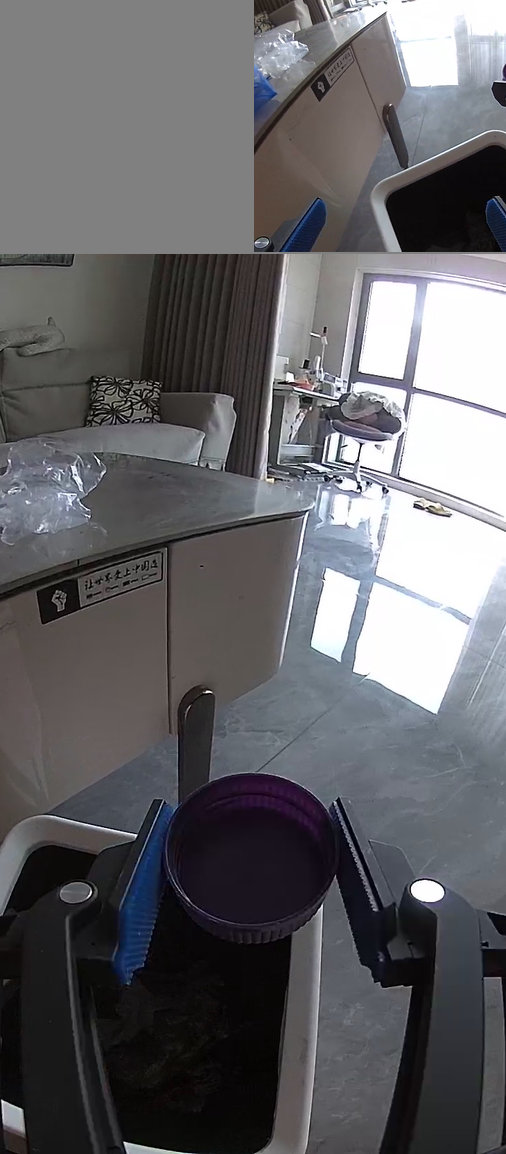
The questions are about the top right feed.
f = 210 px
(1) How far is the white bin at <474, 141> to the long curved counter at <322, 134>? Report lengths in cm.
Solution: That's roughly 21 cm.
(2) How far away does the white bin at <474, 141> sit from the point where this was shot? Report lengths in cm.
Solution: About 25 cm from the camera.
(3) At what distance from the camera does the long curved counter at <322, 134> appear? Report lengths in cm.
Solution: Approximately 29 cm.
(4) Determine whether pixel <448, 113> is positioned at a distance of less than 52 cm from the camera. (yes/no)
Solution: no
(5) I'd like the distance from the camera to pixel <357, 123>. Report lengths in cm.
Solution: 37 cm from the camera.
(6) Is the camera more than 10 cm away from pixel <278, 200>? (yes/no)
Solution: yes
